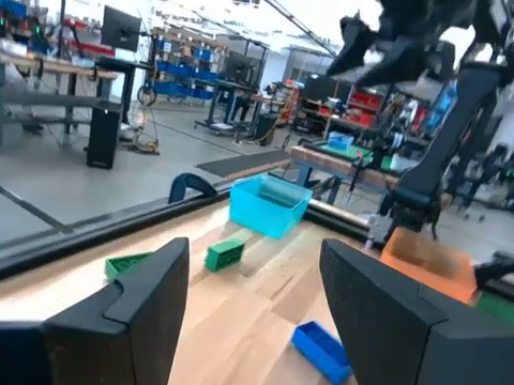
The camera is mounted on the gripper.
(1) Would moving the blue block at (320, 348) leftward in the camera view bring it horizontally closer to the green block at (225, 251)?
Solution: yes
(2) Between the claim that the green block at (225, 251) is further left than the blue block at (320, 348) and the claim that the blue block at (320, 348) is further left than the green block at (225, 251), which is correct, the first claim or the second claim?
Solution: the first claim
